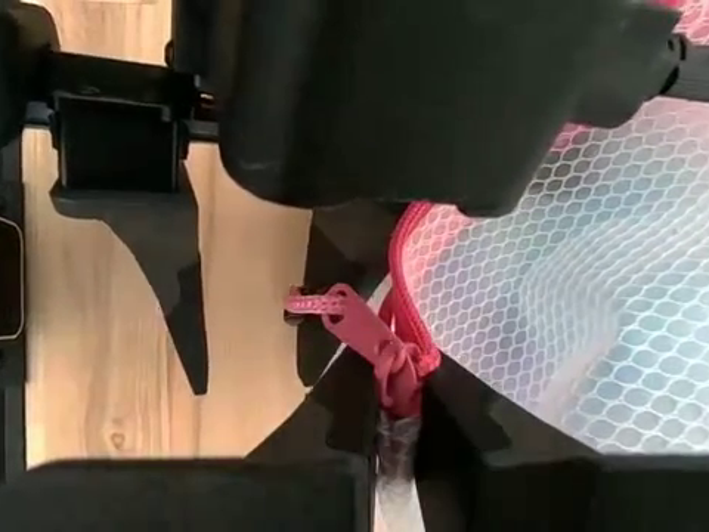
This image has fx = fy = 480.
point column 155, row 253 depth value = 0.117 meters
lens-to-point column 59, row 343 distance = 0.184 meters
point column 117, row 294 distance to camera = 0.190 meters
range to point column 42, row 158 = 0.188 meters
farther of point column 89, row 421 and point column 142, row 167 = point column 89, row 421
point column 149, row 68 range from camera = 0.107 meters
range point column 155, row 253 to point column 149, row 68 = 0.043 meters
